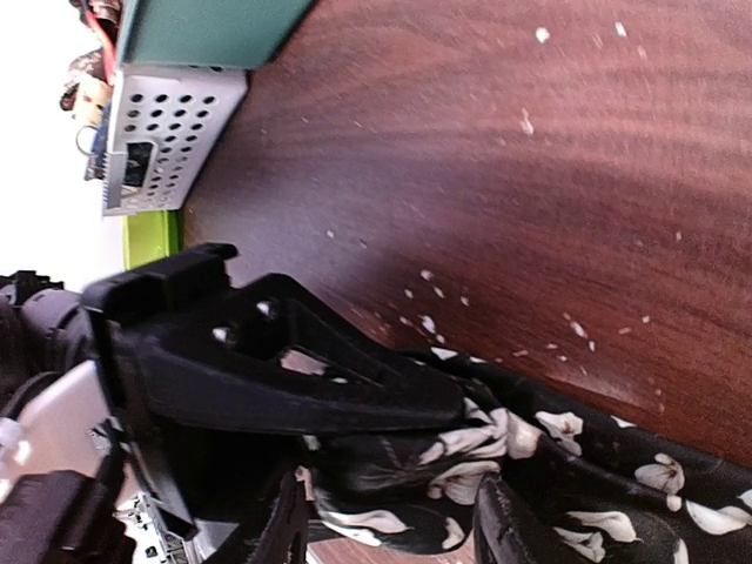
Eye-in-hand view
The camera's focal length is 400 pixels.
[INFO] range to the white basket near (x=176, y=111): 21.1 cm
[INFO] sideways alignment to the white basket: 13.0 cm to the left
[INFO] the white basket above/below tool axis (wrist cam): 9.9 cm up
